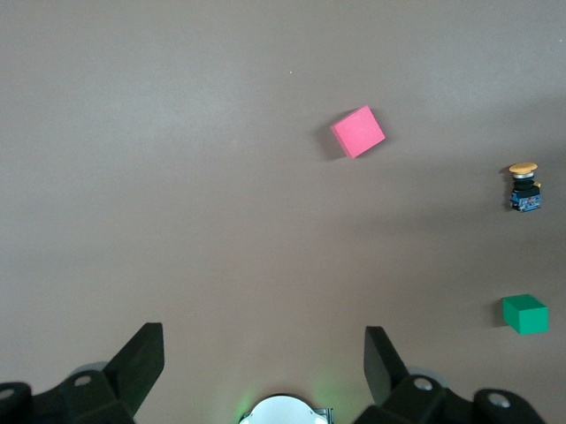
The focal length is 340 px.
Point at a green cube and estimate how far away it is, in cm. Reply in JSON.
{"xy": [525, 314], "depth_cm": 60.5}
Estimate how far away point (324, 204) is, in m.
0.62
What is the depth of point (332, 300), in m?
0.67
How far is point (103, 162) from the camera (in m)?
0.61
